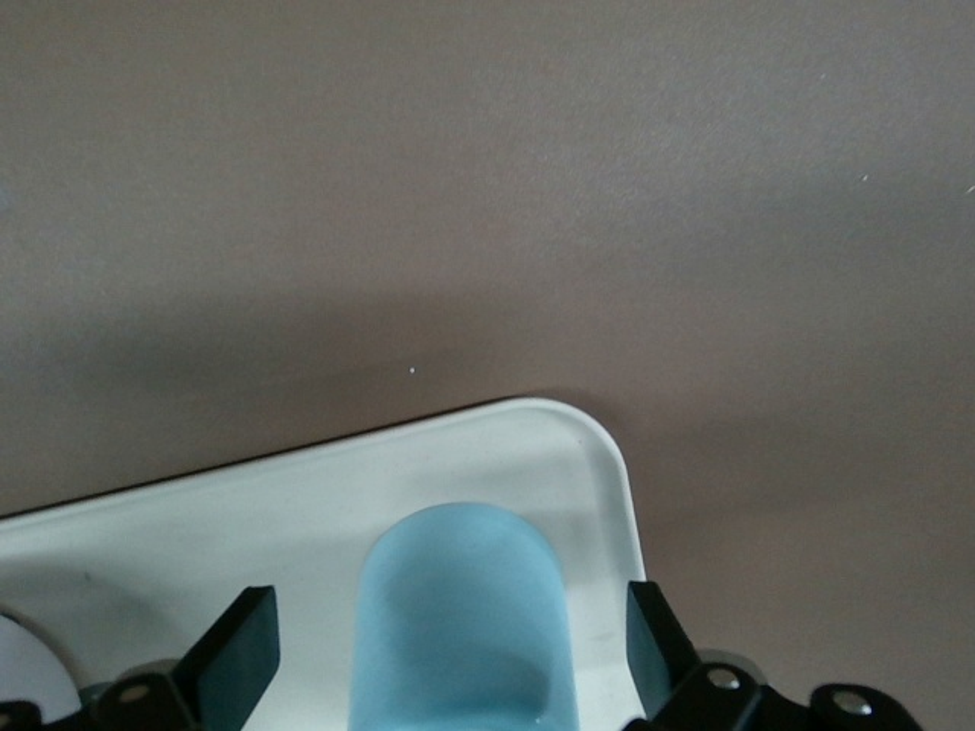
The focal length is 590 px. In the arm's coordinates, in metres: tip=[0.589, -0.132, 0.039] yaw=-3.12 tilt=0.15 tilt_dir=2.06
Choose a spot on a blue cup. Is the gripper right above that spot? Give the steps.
Blue cup: at (465, 619)
Going straight down, the gripper lands at: (455, 595)
Error right in the picture ≈ 0.002 m
Error up in the picture ≈ -0.003 m
Picture right, in the arm's axes = (cos(yaw), sin(yaw)) = (cos(-3.12), sin(-3.12)) = (-1.000, -0.022)
Picture up, in the arm's axes = (-sin(yaw), cos(yaw)) = (0.022, -1.000)
Move = error right × picture right + error up × picture up = 0.002 × (-1.000, -0.022) + (-0.003) × (0.022, -1.000) = (-0.002, 0.003) m
Target = tip + move = (0.589, -0.132) + (-0.002, 0.003) = (0.587, -0.129) m
Distance to move = √((-0.002)² + 0.003²) = 0.004 m
Lined up (within 0.02 m)? 0.004 < 0.02, so yes
